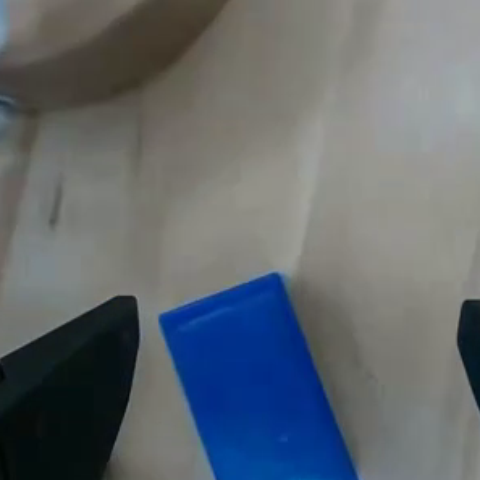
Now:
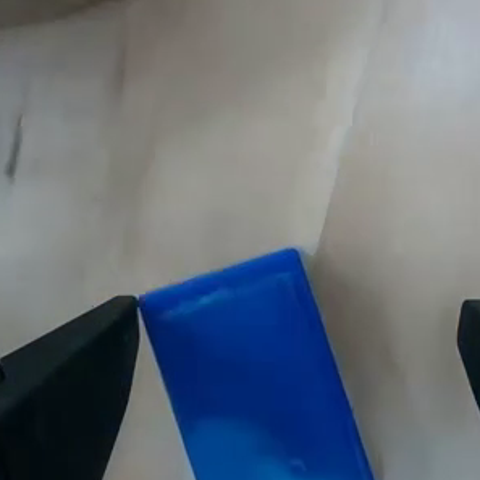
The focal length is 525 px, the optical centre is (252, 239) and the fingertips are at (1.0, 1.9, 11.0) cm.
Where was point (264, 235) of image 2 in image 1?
[254, 265]
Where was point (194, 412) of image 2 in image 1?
[205, 407]
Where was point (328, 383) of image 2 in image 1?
[309, 383]
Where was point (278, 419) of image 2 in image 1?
[271, 410]
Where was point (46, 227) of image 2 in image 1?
[82, 265]
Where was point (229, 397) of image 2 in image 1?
[231, 394]
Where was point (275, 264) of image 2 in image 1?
[262, 286]
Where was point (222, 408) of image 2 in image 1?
[227, 403]
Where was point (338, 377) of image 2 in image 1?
[317, 377]
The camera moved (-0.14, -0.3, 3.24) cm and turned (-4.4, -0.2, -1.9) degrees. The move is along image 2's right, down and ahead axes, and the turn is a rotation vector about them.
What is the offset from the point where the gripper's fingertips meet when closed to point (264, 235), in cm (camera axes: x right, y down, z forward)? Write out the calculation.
In image 1: (254, 265)
Lens distortion: small
Corrected for the turn = (254, 265) rotated by (4.4, 0.2, 1.9) degrees = (256, 225)
Parallax in y = 225 − 235 = -10 px
Pixels from centre = 225 − 239 = -14 px
Depth = (focal length × move down − pixels from centre × move ahead) ÷ parallax = (525 × (-0.3) − (-14) × 3.24) ÷ (-10) = (-157.5 − (-45.36)) ÷ (-10) = -112.14 ÷ (-10) = 11.2 cm
Right of the camera = (x − centre x) × depth ÷ focal length = (264 − 252) × 11.2 ÷ 525 = 0.3 cm
Down from the camera = (y − centre y) × depth ÷ focal length = (235 − 239) × 11.2 ÷ 525 = -0.1 cm
From the fingertips = (right, down, depth) − fingertips = (0.3, -0.1, 11.2) − (1.0, 1.9, 11.0) = (-0.7, -2.0, 0.2) cm
Between the fingers? maybe
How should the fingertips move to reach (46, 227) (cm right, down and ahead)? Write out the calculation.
In image 1: (82, 265)
Lens distortion: small
Corrected for the turn = (82, 265) rotated by (4.4, 0.2, 1.9) degrees = (84, 219)
Parallax in x = 84 − 46 = 38 px
Pixels from centre = 84 − 252 = -168 px
Depth = (focal length × move right − pixels from centre × move ahead) ÷ parallax = (525 × (-0.14) − (-168) × 3.24) ÷ 38 = (-73.5 − (-544.32)) ÷ 38 = 470.82 ÷ 38 = 12.4 cm
Right of the camera = (x − centre x) × depth ÷ focal length = (46 − 252) × 12.4 ÷ 525 = -4.9 cm
Down from the camera = (y − centre y) × depth ÷ focal length = (227 − 239) × 12.4 ÷ 525 = -0.3 cm
From the fingertips = (right, down, depth) − fingertips = (-4.9, -0.3, 12.4) − (1.0, 1.9, 11.0) = (-5.9, -2.2, 1.4) cm
Between the fingers? no
